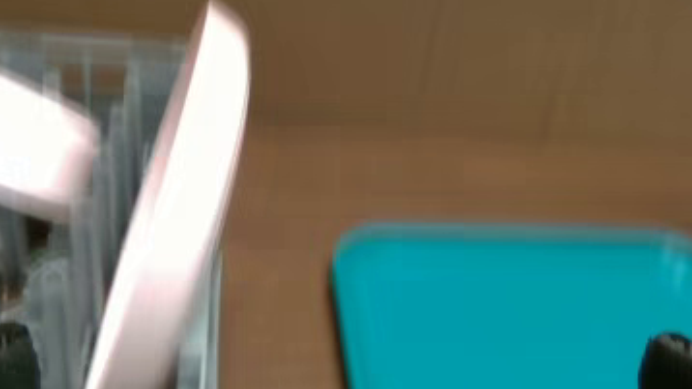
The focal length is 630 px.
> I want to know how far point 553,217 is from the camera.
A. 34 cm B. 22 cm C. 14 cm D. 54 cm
D
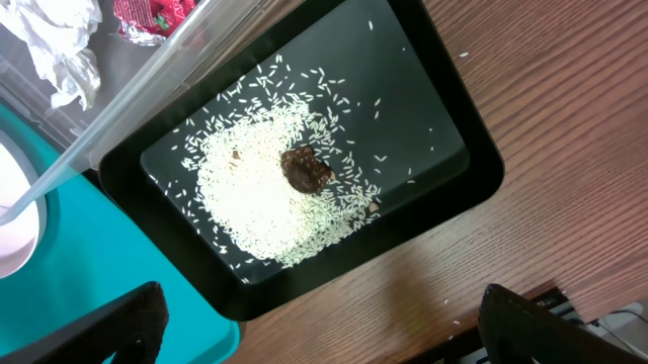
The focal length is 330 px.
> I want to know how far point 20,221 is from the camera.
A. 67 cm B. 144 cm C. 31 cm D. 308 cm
C
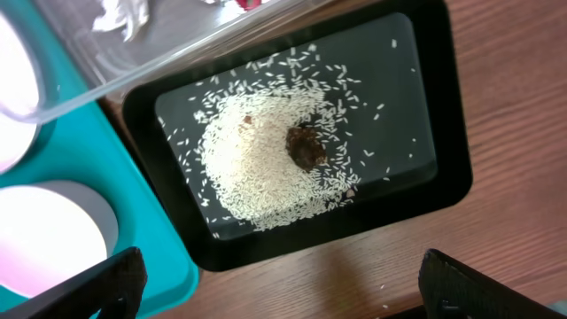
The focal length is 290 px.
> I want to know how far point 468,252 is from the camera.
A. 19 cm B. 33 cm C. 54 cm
B
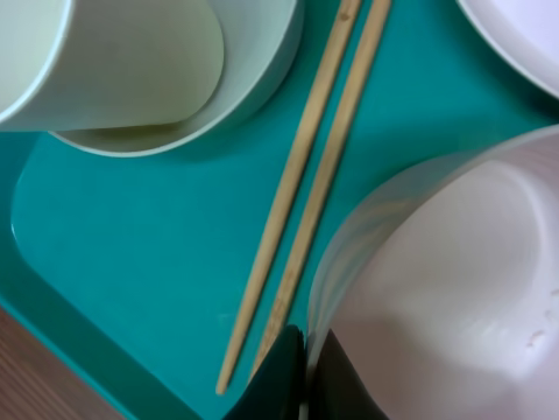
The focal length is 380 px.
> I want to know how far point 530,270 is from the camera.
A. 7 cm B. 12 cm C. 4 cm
B
